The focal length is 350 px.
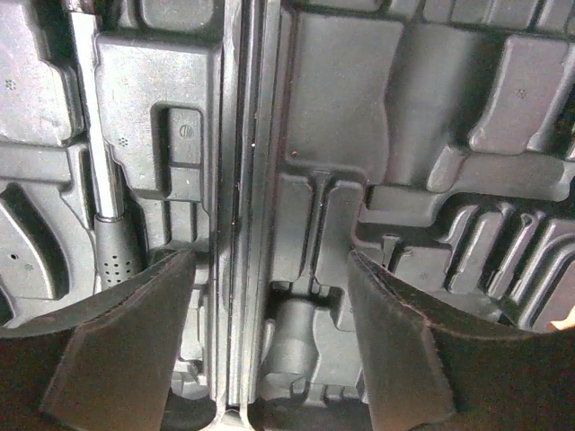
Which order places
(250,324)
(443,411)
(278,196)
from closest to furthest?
(443,411) < (278,196) < (250,324)

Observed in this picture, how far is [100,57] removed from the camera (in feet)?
0.37

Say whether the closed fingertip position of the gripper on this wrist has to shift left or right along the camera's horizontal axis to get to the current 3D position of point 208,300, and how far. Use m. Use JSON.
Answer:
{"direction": "left", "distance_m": 0.029}

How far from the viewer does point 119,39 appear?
0.11 metres

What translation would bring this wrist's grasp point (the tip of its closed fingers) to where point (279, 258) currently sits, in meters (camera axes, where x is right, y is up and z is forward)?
(0.004, 0.000, 0.001)

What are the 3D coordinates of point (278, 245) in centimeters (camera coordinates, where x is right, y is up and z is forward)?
(-0.3, -1.4, 14.7)

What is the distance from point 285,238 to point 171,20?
0.293 ft

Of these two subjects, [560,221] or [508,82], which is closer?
[508,82]

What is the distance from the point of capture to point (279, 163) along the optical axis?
0.440 ft

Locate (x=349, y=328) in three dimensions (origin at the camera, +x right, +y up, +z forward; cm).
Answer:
(3.2, -5.6, 17.1)

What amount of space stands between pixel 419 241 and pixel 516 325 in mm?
66

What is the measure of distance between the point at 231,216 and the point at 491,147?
102 mm

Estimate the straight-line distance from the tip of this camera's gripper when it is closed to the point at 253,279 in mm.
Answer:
13

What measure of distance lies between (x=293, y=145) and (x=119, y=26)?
2.80 inches

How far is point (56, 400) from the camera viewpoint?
2.43 inches

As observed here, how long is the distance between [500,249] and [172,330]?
13.9cm

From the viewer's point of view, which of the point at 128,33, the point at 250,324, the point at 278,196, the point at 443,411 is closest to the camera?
the point at 443,411

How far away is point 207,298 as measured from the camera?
16.3cm

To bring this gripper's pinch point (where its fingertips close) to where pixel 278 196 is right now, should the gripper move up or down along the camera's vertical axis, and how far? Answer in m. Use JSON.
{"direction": "up", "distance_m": 0.026}

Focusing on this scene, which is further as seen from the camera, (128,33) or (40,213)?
(40,213)

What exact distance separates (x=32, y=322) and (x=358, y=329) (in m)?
0.10

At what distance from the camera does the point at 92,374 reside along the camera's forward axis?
0.231ft

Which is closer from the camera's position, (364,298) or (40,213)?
(364,298)

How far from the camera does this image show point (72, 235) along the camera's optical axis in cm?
15.8

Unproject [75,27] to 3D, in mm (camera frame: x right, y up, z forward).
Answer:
(-68, 60, 111)

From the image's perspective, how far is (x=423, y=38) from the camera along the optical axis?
12.1cm

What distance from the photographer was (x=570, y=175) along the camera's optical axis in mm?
148
